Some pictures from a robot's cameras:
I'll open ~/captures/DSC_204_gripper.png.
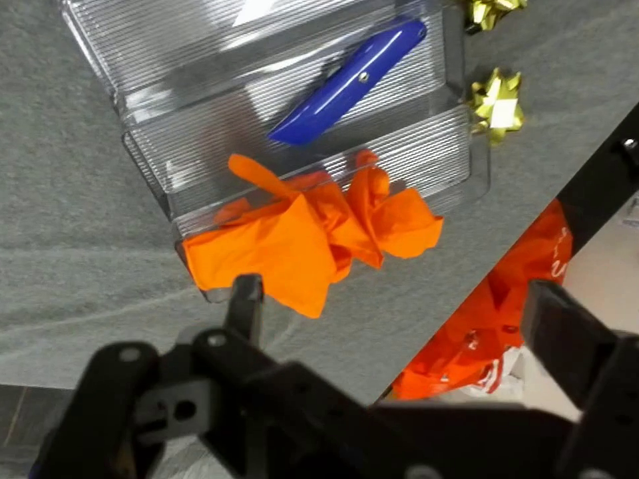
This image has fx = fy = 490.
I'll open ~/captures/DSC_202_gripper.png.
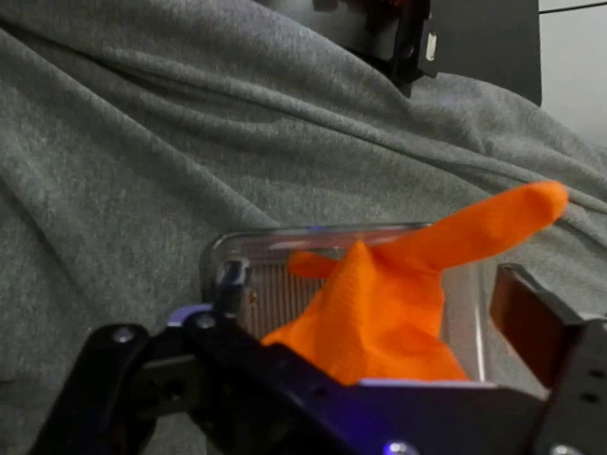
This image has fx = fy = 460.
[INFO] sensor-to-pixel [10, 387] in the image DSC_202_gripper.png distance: 18.0 cm
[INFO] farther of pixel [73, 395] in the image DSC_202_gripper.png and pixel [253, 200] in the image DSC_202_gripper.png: pixel [253, 200] in the image DSC_202_gripper.png
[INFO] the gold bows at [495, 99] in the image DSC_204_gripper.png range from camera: 42.7 cm
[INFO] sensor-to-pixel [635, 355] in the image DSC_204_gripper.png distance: 11.3 cm
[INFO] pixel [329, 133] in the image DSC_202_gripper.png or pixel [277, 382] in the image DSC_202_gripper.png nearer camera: pixel [277, 382] in the image DSC_202_gripper.png
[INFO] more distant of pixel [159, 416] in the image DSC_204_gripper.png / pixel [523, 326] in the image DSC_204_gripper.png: pixel [523, 326] in the image DSC_204_gripper.png
